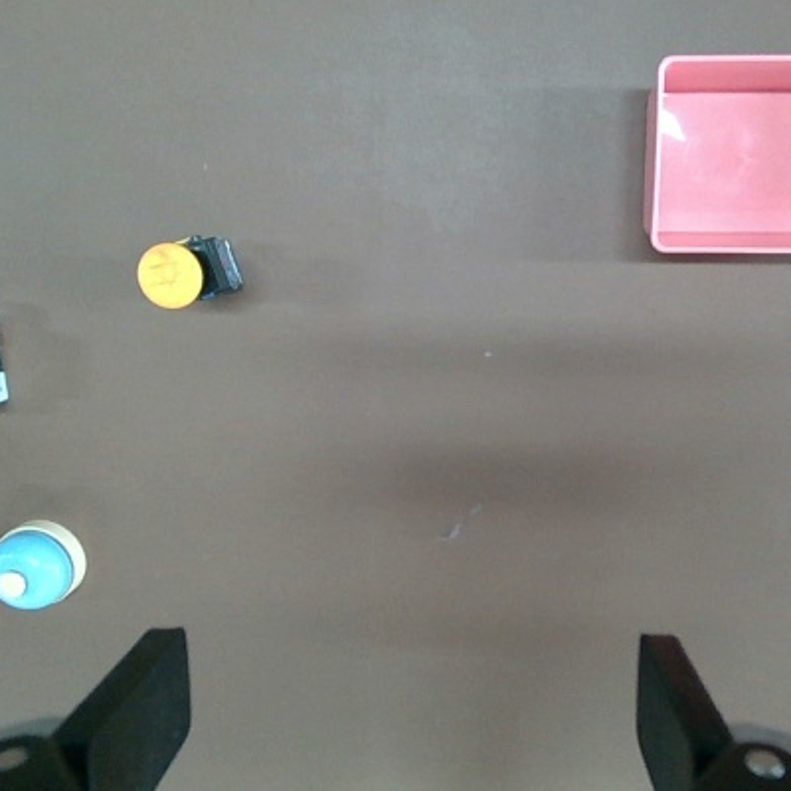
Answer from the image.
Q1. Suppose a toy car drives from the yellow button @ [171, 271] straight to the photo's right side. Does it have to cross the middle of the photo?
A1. yes

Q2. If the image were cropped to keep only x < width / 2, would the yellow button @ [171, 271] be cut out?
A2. no

